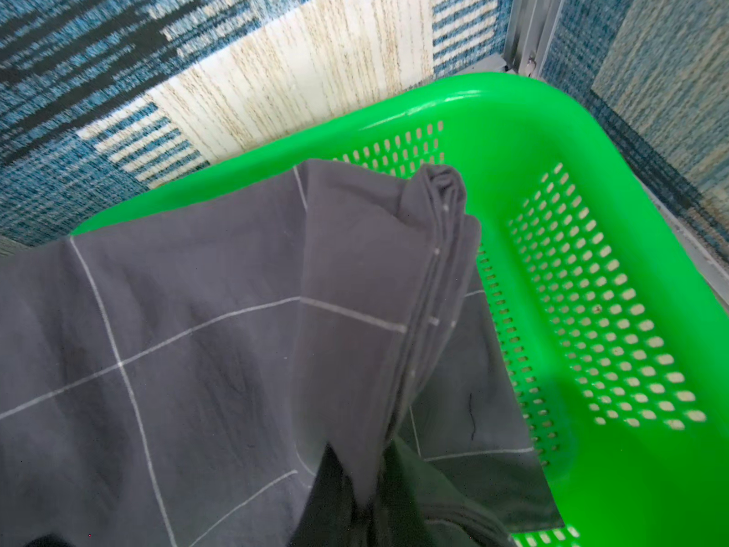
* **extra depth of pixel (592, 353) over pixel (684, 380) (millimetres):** 48
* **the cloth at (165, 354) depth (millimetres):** 130
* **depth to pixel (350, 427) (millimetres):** 78
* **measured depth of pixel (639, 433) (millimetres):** 160
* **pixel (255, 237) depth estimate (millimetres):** 137
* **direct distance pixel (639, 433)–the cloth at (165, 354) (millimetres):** 232
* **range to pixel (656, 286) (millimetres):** 138
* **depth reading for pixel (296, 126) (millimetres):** 318
